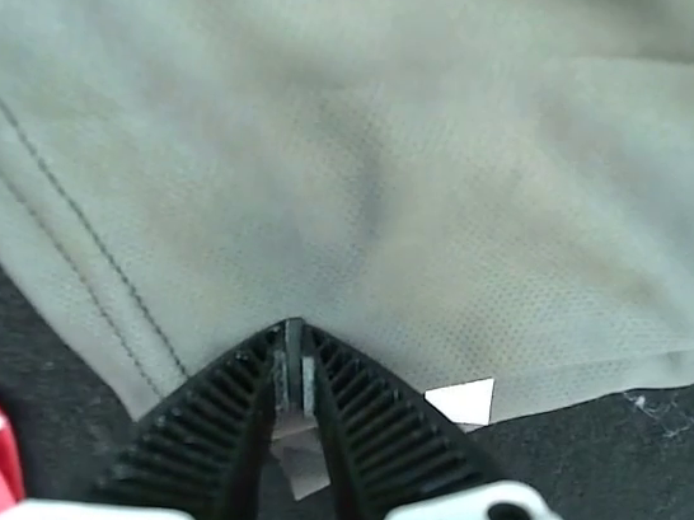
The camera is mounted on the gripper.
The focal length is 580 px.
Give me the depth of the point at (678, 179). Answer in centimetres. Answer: 13.5 centimetres.
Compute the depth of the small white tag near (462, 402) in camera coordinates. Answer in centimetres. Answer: 15.2 centimetres.
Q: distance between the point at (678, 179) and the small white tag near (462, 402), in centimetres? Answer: 7.5 centimetres.
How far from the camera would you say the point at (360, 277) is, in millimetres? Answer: 143 millimetres.
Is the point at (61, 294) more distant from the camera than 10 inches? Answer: No.
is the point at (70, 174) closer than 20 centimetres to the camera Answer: Yes.
